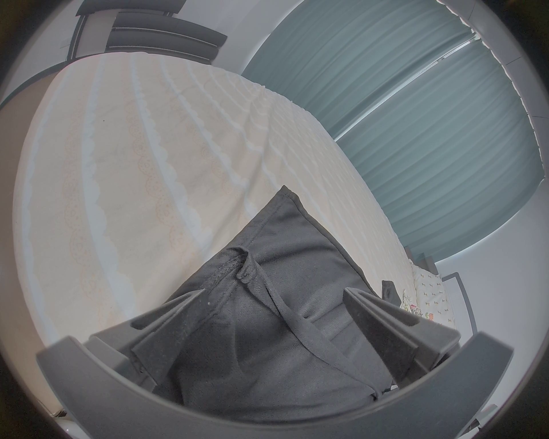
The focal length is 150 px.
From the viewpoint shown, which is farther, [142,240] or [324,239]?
[324,239]

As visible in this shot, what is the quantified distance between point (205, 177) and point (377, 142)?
1.577 metres

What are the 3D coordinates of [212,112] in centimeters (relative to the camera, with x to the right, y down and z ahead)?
(-11.4, -19.8, 22.5)

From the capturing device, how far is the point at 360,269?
0.868 feet

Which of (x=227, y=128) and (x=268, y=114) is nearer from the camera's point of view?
(x=227, y=128)

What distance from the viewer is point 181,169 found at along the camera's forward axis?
0.462 feet

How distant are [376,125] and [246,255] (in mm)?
1618

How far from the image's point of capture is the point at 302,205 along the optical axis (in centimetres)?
23.3

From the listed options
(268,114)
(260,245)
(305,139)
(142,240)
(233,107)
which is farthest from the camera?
(305,139)

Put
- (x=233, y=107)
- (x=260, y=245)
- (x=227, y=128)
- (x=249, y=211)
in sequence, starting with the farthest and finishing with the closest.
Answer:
(x=233, y=107)
(x=227, y=128)
(x=249, y=211)
(x=260, y=245)

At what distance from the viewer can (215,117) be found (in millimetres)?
222

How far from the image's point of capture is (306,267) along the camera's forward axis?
182 millimetres

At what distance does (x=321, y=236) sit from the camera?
0.770 ft

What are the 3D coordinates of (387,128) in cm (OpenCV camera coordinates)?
(103.4, -83.3, 101.8)

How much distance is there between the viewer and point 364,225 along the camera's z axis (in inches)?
18.39

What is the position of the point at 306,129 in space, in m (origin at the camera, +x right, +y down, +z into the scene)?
(0.146, -0.411, 0.601)

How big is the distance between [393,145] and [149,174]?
5.472 ft

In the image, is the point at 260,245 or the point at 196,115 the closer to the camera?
the point at 260,245

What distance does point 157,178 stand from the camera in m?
0.119

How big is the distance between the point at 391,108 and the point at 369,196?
976mm

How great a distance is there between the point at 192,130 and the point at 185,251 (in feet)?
0.560

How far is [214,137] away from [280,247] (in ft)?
0.609

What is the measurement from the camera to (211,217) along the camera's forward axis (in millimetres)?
139
